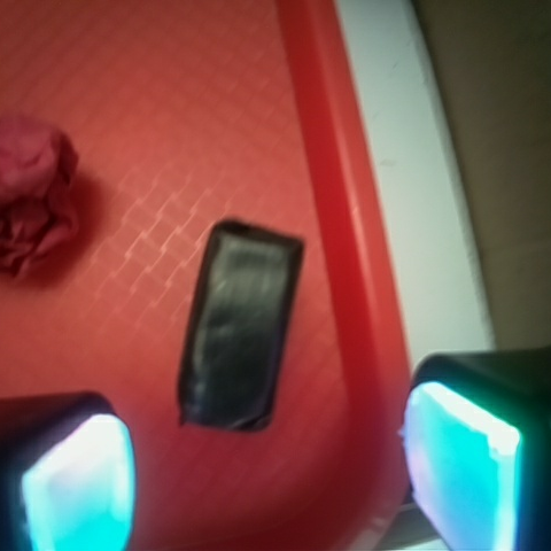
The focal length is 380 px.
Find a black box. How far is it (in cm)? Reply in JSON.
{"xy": [242, 326], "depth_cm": 8.3}
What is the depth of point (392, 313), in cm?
11.1
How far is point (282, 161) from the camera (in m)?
0.130
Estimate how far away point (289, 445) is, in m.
0.122
